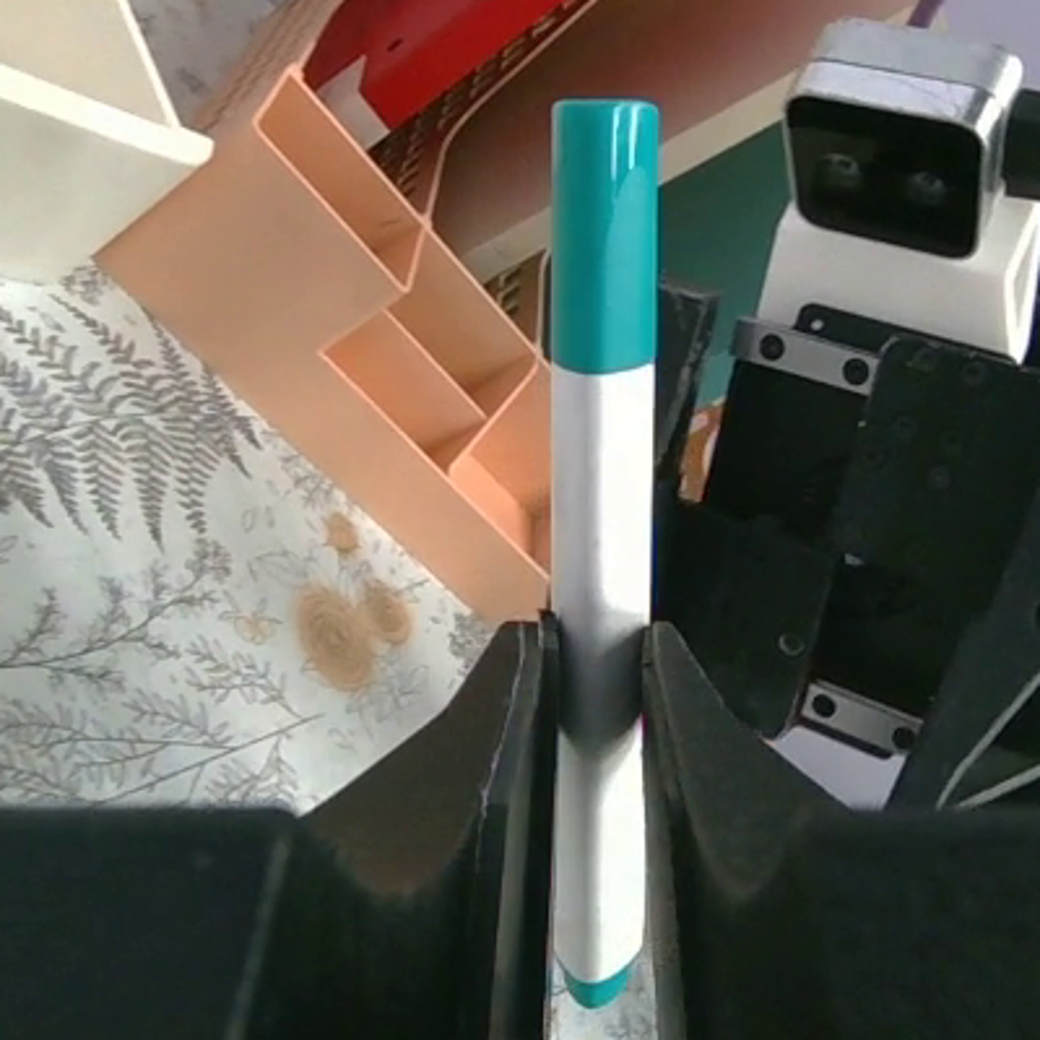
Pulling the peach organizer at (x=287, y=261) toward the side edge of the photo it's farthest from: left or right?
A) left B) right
B
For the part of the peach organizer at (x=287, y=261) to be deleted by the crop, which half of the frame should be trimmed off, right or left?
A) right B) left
B
